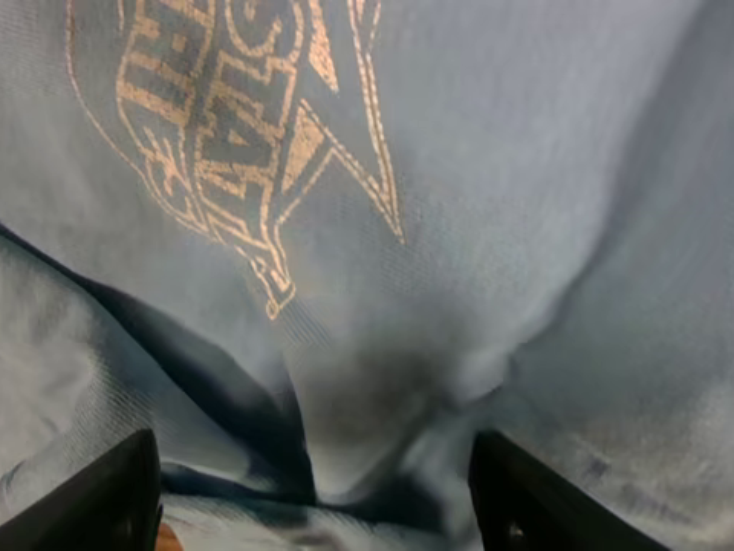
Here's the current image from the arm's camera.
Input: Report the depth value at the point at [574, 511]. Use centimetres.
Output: 6.6 centimetres.
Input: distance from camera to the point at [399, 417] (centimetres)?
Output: 10.6 centimetres.
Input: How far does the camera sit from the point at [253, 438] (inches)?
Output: 4.8 inches.
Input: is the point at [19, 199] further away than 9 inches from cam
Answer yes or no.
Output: No.
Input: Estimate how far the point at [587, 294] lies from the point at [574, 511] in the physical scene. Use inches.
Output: 1.6 inches.
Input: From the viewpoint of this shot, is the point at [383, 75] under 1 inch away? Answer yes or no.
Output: No.
